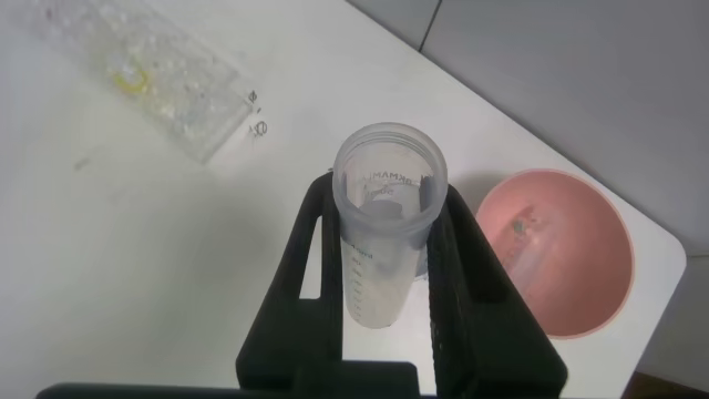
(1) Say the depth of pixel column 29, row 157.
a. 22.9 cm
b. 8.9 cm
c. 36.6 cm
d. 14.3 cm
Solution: c
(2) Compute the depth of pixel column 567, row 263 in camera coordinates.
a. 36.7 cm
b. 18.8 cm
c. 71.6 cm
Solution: a
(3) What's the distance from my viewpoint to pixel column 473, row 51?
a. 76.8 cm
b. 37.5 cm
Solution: b
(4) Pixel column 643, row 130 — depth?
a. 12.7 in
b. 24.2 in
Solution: a
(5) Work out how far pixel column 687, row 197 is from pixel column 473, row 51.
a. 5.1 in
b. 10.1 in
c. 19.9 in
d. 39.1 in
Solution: b
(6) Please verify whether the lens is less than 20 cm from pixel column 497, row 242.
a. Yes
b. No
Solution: b
